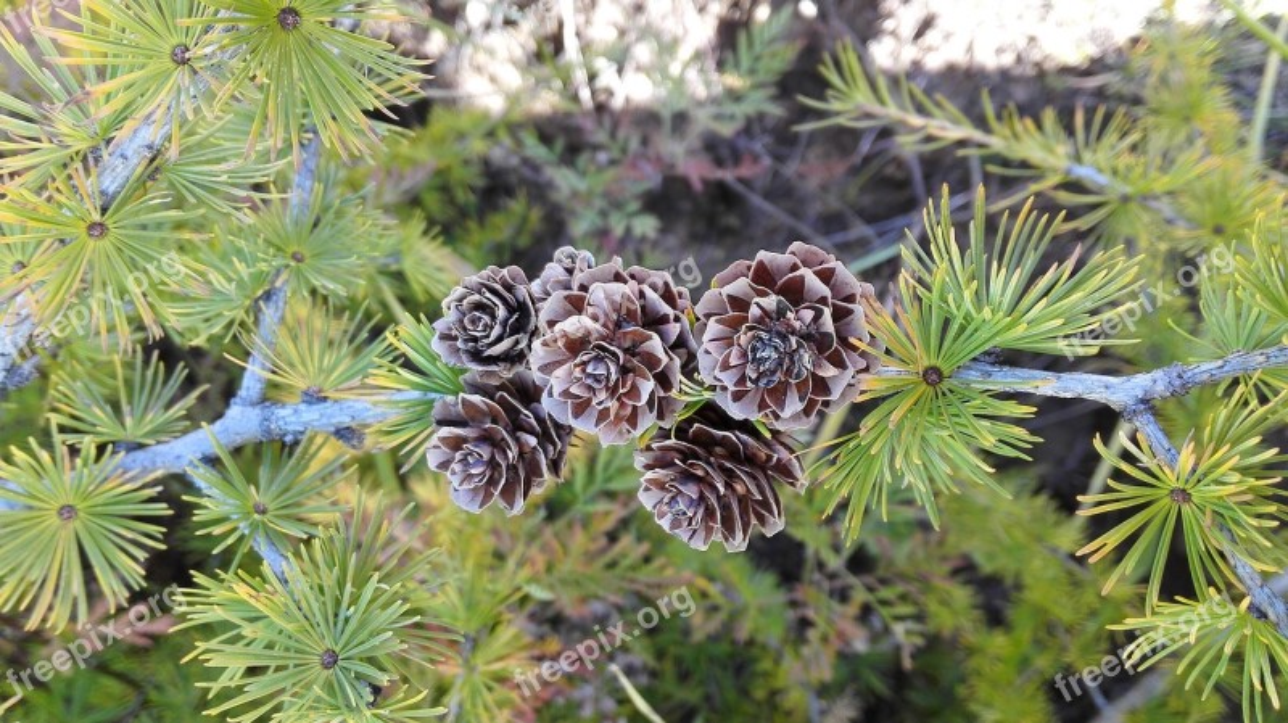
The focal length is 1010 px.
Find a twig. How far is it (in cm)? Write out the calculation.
Pixel: (263, 429)
Endpoints: (121, 461), (430, 396)
Apparent size = sqrt((430 - 121)**2 + (461 - 396)**2) = 316 px
Actual size ~ 6.0 cm
Distance from the camera = focal length * actual size / apparent size = 1010 * 6.0 / 316 = 19.2 cm
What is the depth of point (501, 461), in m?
0.153
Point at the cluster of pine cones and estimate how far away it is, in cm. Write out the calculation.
Pixel: (638, 379)
Endpoints: (435, 408), (876, 366)
Apparent size = sqrt((876 - 435)**2 + (408 - 366)**2) = 443 px
Actual size ~ 6.5 cm
Distance from the camera = focal length * actual size / apparent size = 1010 * 6.5 / 443 = 14.8 cm
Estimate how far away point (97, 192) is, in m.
0.163
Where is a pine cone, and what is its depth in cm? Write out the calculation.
Pixel: (784, 335)
Endpoints: (725, 409), (842, 264)
Apparent size = sqrt((842 - 725)**2 + (409 - 264)**2) = 186 px
Actual size ~ 2.6 cm
Distance from the camera = focal length * actual size / apparent size = 1010 * 2.6 / 186 = 14.1 cm
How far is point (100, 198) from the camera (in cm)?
16.4
